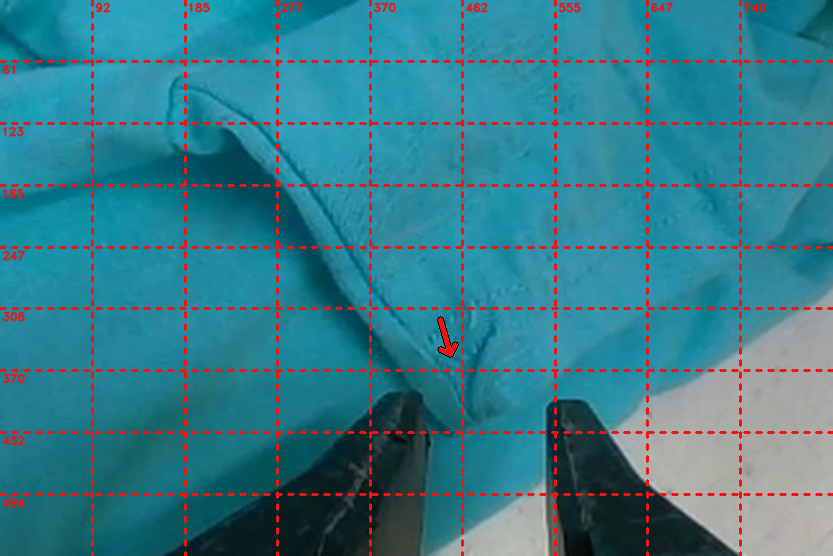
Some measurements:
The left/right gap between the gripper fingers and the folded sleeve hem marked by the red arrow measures 6 mm left.
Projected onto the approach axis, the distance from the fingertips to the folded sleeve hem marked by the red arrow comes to 14 mm.
